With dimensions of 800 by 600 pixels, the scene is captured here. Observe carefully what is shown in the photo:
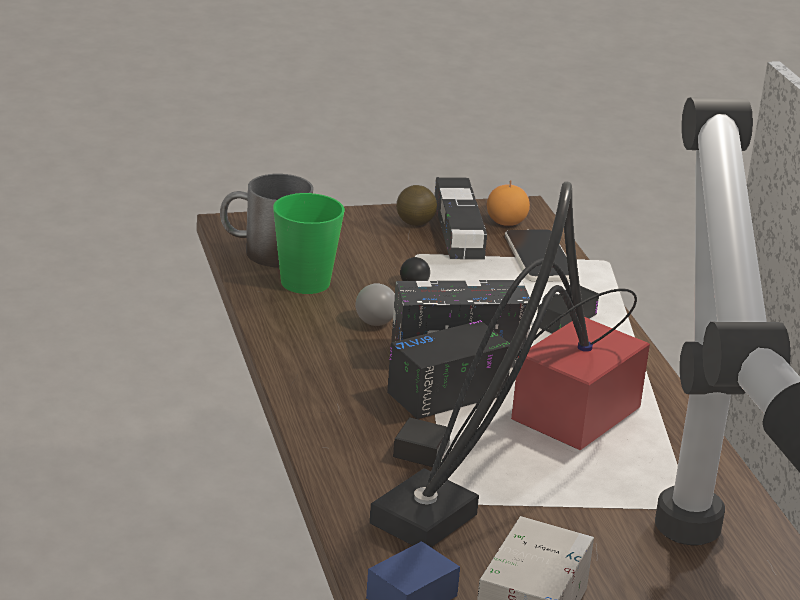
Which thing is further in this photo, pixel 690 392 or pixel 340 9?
pixel 340 9

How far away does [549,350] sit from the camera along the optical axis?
2.085 m

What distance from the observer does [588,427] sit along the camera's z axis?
6.762 ft

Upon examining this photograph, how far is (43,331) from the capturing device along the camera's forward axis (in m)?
3.876

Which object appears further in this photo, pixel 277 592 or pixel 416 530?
pixel 277 592

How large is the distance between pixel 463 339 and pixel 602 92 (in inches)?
129.44

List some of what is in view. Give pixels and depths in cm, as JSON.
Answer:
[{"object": "block", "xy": [419, 441], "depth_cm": 201.3}]

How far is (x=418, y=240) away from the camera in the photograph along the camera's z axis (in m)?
2.517

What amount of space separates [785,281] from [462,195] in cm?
50.2

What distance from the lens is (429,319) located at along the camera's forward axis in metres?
2.174

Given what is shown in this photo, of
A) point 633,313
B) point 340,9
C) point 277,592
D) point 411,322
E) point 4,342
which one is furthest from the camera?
point 340,9

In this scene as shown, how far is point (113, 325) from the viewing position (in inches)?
154.25

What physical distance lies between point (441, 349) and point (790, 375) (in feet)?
2.286

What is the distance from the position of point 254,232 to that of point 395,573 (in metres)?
0.744

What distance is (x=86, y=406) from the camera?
11.889 feet

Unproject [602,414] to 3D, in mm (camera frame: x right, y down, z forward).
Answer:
(230, 130, 2079)

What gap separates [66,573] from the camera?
3145 mm

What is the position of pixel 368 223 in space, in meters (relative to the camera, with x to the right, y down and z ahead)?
(-0.044, -0.107, 2.554)
